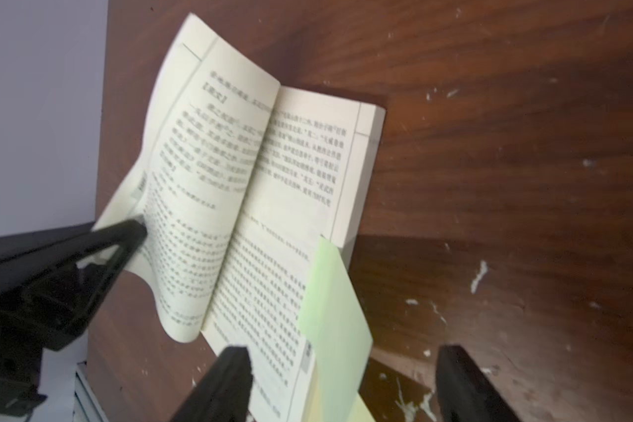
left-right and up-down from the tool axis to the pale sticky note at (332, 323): 0.2 centimetres to the left and 5.5 centimetres down
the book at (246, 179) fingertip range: 13.8 centimetres
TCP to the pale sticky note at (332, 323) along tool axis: 5.6 centimetres
